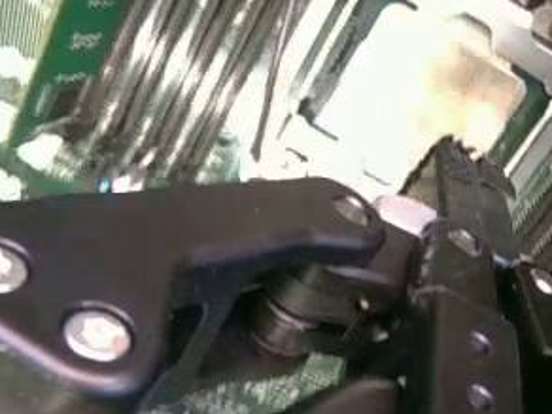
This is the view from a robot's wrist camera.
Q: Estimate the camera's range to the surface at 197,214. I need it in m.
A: 0.096 metres
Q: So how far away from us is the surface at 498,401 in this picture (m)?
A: 0.080 metres
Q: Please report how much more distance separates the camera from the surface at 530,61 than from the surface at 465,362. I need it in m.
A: 0.101 metres
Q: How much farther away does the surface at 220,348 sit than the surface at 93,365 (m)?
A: 0.038 metres
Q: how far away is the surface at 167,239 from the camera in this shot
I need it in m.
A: 0.089 metres
